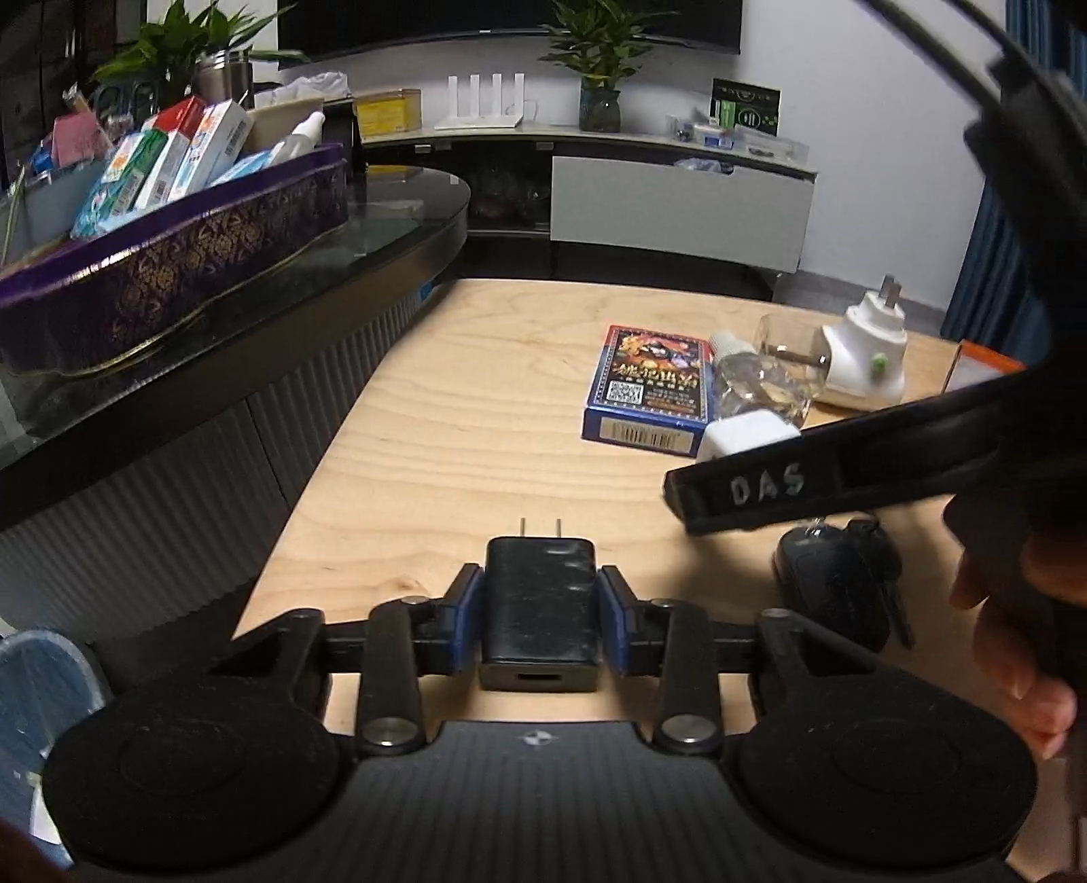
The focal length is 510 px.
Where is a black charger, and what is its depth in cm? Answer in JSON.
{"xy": [541, 612], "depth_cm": 13.8}
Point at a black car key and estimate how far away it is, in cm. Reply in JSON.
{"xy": [836, 585], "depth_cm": 15.6}
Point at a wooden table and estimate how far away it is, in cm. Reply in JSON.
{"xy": [476, 462], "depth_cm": 22.2}
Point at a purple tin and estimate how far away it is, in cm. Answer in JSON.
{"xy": [170, 272], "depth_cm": 18.0}
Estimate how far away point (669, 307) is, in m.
0.356
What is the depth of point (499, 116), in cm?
120.7
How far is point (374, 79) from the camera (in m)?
1.194
